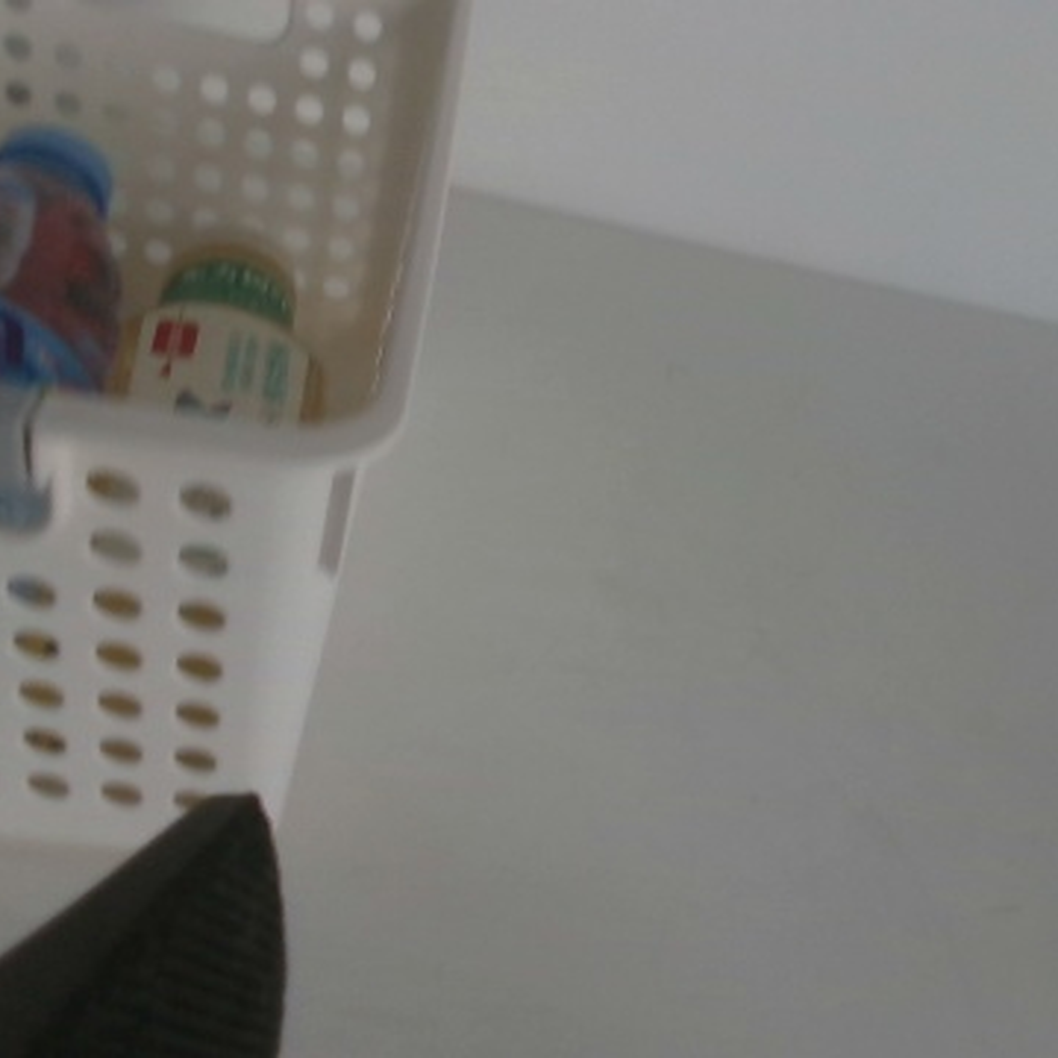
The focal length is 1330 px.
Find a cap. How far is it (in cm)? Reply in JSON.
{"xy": [48, 148], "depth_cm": 38.6}
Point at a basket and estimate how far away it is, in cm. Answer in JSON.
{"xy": [36, 680], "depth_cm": 27.0}
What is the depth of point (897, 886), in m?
0.365
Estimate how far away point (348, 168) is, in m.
0.446
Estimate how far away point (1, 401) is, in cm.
21.8
